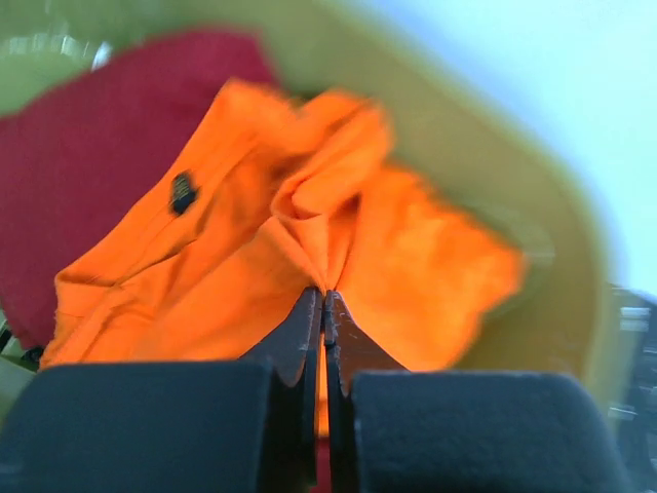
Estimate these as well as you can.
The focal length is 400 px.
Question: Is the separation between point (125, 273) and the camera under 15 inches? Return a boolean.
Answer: true

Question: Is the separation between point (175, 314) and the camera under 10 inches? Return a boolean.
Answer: true

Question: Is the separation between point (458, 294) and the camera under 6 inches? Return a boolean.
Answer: false

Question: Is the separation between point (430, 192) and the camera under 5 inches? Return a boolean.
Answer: false

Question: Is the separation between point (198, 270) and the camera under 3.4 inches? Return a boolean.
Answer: false

